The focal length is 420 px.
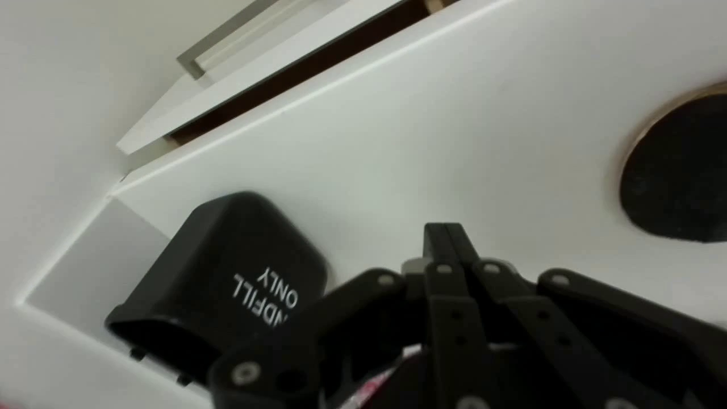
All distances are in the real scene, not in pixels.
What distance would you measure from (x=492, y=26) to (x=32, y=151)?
20.31 inches

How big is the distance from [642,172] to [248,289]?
362 mm

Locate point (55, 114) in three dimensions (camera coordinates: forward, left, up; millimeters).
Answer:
(508, 376, 111)

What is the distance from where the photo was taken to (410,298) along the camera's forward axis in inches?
4.80

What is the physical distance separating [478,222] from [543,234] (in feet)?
0.217

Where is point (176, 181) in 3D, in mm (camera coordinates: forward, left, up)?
(479, 217, 28)

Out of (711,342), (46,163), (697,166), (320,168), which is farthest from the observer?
(46,163)

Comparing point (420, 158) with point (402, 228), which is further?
point (402, 228)

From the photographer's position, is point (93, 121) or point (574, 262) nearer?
point (574, 262)

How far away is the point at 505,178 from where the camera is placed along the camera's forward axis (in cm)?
37.9

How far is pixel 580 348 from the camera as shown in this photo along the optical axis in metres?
0.086

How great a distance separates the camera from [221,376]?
0.083 m

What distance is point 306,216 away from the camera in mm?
477

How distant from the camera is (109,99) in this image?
55.7cm

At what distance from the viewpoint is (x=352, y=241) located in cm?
49.4

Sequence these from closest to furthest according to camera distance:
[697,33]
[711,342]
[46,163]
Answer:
[711,342] < [697,33] < [46,163]

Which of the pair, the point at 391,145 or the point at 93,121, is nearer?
the point at 391,145

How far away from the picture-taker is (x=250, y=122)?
39.3 cm

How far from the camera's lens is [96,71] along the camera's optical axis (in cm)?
55.0

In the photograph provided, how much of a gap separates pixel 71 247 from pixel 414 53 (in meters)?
0.452

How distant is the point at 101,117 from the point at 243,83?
266 millimetres

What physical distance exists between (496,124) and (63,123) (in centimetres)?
50.8

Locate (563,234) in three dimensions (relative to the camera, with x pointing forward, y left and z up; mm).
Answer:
(419, -198, -29)
